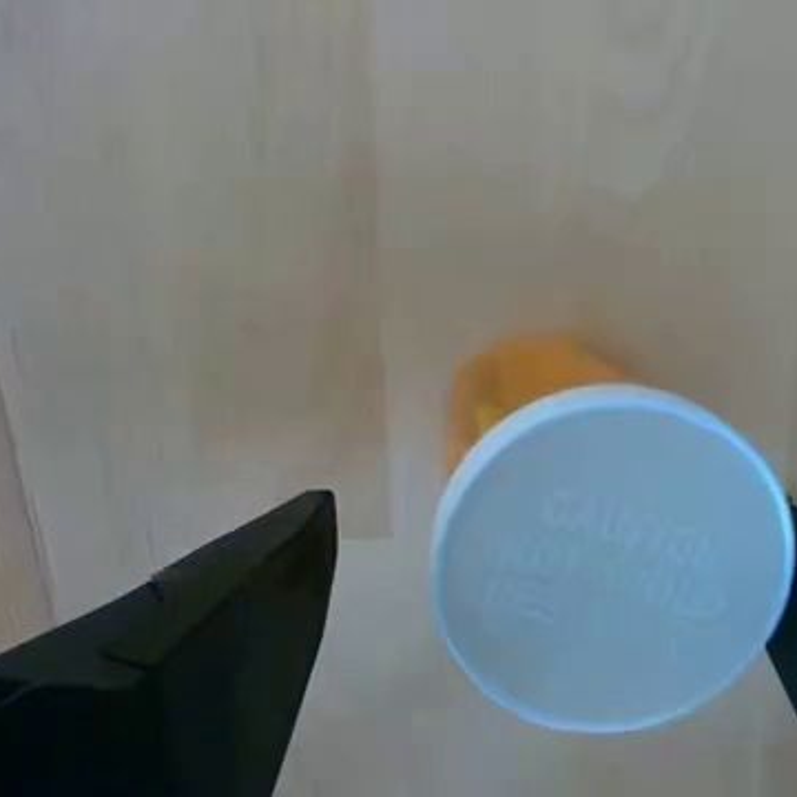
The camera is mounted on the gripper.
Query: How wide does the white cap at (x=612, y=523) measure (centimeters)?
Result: 4.3 cm
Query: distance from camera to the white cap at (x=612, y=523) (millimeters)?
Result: 82 mm
